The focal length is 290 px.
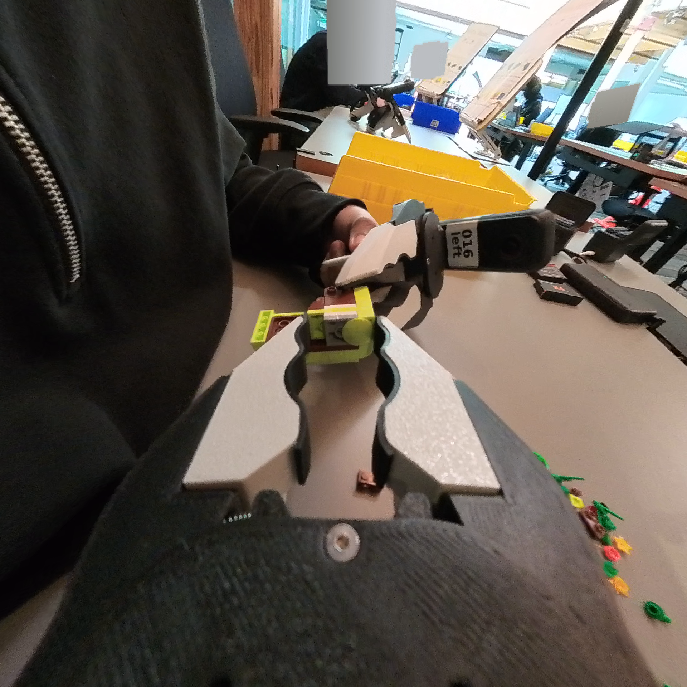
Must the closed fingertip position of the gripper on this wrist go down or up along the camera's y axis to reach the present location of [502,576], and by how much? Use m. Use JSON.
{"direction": "down", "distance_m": 0.052}

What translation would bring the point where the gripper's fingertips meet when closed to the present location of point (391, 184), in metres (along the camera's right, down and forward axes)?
(0.069, -0.213, 0.259)

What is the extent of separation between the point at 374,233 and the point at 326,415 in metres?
0.133

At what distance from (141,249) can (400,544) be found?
8.05 inches

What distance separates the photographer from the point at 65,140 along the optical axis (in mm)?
129

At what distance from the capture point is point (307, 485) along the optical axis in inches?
7.11

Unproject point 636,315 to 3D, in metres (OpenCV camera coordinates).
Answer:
(0.401, -0.039, 0.394)

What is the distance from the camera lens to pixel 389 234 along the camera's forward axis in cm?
18.2

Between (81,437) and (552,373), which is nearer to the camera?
(81,437)

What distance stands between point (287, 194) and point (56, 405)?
0.273 metres

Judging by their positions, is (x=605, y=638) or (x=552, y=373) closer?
(x=605, y=638)

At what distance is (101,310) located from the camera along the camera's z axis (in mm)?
155

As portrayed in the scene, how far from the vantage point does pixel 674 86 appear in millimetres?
4106

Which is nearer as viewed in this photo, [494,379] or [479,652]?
[479,652]

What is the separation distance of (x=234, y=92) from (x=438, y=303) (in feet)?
3.779

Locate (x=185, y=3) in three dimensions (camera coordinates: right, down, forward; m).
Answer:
(-0.101, -0.218, 0.185)

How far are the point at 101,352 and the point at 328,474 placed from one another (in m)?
0.149

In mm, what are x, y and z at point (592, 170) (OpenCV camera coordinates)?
(1864, -1298, 2159)

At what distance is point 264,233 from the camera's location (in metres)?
0.324

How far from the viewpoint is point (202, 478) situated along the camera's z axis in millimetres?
64

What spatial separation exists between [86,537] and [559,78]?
6.688 metres

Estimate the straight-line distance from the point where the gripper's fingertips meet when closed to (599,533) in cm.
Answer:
21.0

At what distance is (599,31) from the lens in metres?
4.173

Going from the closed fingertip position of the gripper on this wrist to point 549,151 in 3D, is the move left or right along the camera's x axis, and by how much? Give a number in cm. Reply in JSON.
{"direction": "right", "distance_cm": 91.6}

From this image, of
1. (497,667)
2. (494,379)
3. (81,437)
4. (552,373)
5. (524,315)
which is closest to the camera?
(497,667)

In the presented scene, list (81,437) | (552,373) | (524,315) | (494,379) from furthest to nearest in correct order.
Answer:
(524,315) → (552,373) → (494,379) → (81,437)

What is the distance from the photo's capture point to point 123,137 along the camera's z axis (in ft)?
0.529
